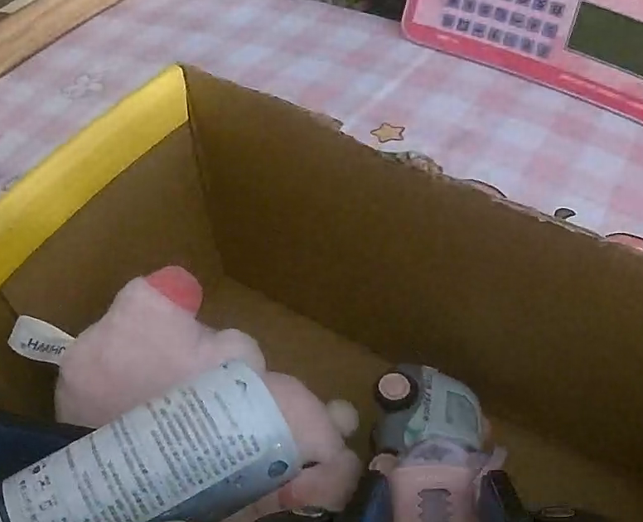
Need depth of the spot at x=136, y=326 from the camera. I need it in mm. Answer in a sentence. The spot at x=136, y=326 sits about 184 mm away.
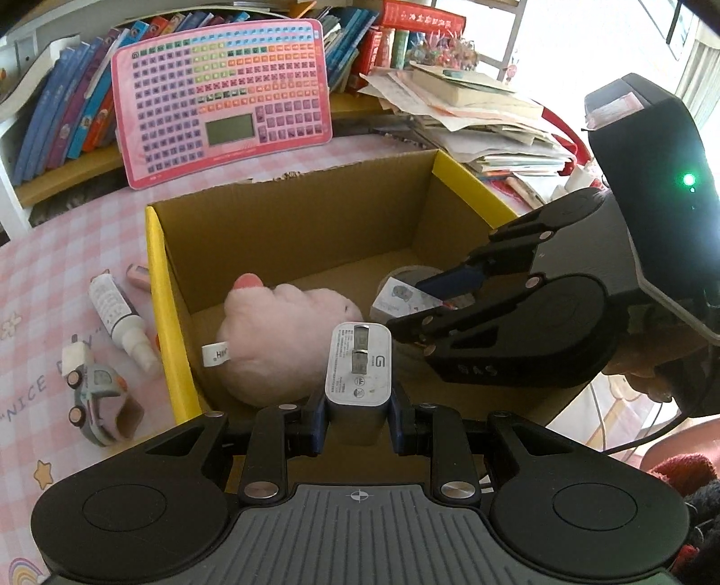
Need depth of the spot at x=194, y=289 from the camera. I need it in mm. Answer in a sentence. The spot at x=194, y=289 sits about 248 mm away.
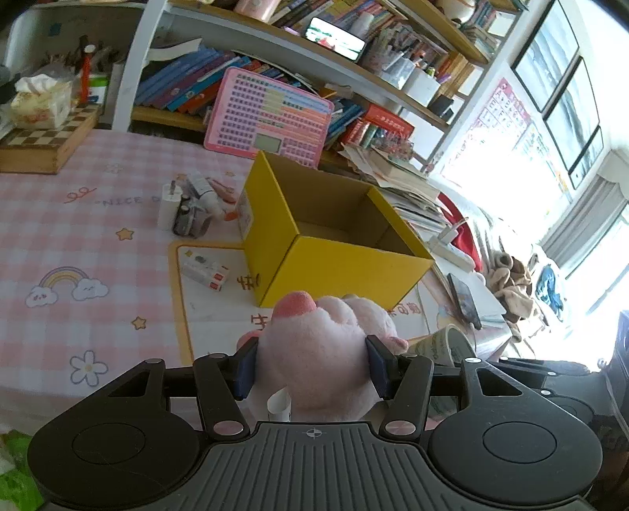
Need depth of the spot at x=358, y=39 from the camera. I need it in mm. Answer in a sentence. The spot at x=358, y=39 sits about 574 mm away.
